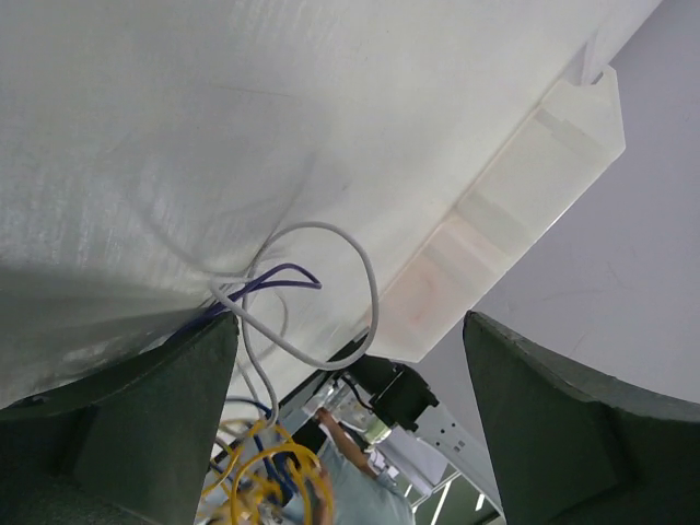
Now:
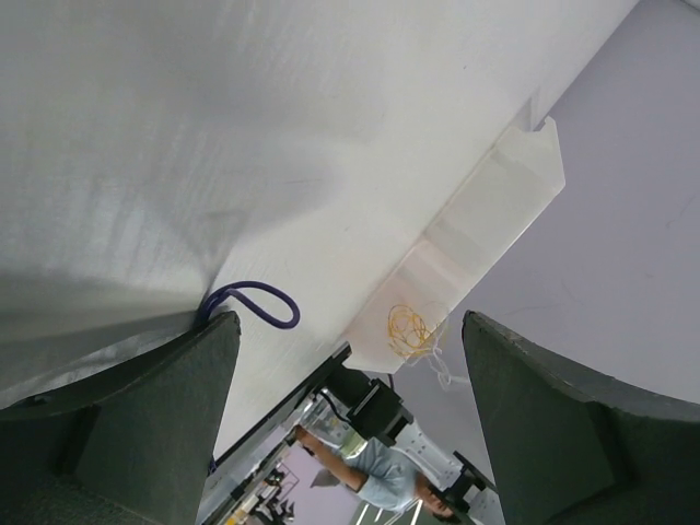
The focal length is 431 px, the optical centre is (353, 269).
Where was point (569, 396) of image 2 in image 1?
on the gripper
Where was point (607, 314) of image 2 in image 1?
[659, 300]
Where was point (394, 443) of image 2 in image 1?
[416, 429]
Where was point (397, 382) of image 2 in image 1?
[423, 368]
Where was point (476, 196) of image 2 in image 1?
[516, 164]
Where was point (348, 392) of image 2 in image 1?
[370, 379]
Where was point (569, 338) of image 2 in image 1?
[614, 325]
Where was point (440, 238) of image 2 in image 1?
[472, 213]
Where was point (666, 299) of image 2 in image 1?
out of view
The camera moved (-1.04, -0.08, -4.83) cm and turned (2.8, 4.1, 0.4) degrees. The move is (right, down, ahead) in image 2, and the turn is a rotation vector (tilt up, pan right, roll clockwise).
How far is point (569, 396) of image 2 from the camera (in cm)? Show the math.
In image 1: it moves with the camera, so can't triangulate
Depth by eye ≈ 7.6 cm
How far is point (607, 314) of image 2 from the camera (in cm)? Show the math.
In image 1: (659, 300)
Lens distortion: small
With the camera's turn undone = (659, 300) rotated by (-2.8, -4.1, -0.4) degrees = (616, 317)
Parallax in x = 616 - 607 = 9 px, too small to triangulate
Depth by eye ≈ 83.4 cm
